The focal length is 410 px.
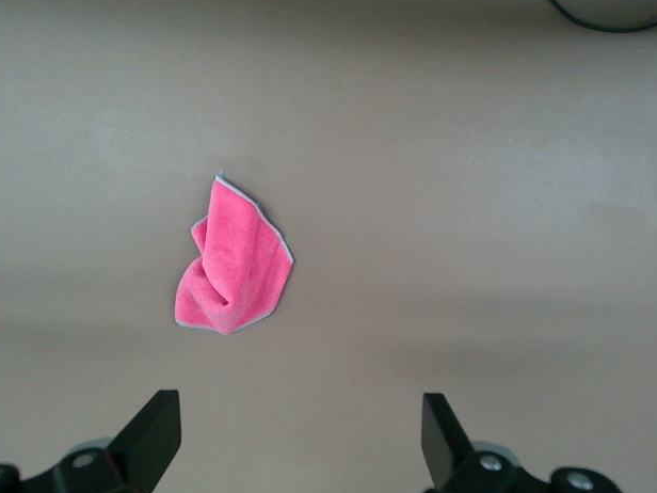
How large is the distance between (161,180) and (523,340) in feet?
1.79

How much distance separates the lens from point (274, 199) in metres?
0.56

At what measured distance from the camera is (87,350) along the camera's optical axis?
22.46 inches

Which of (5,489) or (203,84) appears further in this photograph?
(203,84)

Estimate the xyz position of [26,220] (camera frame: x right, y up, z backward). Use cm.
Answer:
(-40.5, 3.5, -55.2)

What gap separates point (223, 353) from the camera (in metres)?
0.57

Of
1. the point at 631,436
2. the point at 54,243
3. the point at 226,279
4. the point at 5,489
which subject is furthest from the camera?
the point at 631,436

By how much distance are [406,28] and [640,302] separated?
501 millimetres

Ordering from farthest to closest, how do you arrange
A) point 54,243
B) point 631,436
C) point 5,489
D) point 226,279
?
1. point 631,436
2. point 54,243
3. point 226,279
4. point 5,489

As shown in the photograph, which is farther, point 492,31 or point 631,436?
point 631,436

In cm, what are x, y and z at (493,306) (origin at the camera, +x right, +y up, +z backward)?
(23.1, -8.4, -57.3)

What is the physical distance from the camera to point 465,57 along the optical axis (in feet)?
1.78

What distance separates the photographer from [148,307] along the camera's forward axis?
1.863 ft

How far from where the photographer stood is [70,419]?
0.58 meters

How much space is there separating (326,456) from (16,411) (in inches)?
17.40

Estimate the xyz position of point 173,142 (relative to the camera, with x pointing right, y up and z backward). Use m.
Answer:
(-0.205, 0.137, -0.547)

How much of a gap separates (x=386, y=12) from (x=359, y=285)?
0.36m

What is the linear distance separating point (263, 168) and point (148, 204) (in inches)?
6.39

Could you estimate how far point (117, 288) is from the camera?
56.4 centimetres

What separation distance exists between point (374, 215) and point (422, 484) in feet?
1.31

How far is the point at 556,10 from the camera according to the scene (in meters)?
0.54

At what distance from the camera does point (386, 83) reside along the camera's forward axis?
544mm
